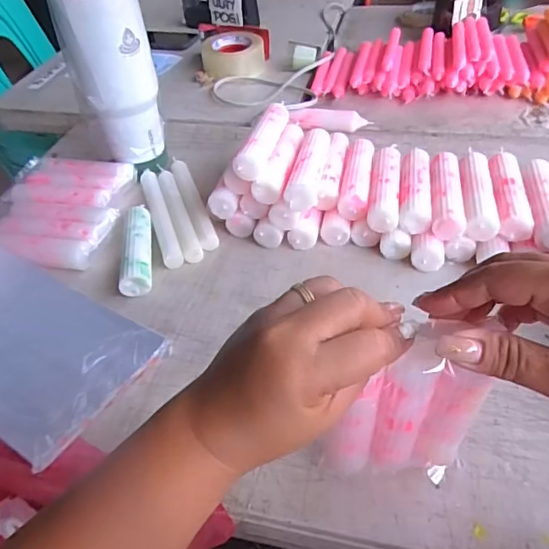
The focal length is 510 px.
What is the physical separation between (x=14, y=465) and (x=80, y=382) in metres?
0.083

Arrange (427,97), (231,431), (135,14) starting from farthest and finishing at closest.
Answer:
(427,97)
(135,14)
(231,431)

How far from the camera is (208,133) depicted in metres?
0.816

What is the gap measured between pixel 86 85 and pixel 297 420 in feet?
1.831

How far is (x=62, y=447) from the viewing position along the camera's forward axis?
1.385ft

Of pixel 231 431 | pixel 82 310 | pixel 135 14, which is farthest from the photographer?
pixel 135 14

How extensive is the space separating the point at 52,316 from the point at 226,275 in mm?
186

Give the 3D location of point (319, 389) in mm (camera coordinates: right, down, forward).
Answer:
(20, 51, 225)

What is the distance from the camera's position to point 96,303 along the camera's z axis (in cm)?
54.3

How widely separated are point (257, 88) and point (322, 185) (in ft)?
1.441

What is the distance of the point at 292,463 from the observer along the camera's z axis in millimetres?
403

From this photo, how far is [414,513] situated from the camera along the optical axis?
36.9 centimetres

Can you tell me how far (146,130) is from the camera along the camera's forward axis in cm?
69.6

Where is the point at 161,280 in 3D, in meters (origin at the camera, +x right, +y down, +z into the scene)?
(-0.126, 0.007, 0.566)

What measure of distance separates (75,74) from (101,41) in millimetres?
64

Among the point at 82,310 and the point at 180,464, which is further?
the point at 82,310

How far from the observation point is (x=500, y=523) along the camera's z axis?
1.183ft

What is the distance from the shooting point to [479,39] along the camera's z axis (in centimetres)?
85.7

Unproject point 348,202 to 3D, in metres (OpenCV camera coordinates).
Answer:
(0.082, -0.080, 0.559)

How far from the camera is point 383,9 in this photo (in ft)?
3.800

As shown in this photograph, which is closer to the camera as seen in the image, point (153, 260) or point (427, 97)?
point (153, 260)

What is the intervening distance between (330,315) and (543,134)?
2.194 feet

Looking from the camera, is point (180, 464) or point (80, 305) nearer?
point (180, 464)
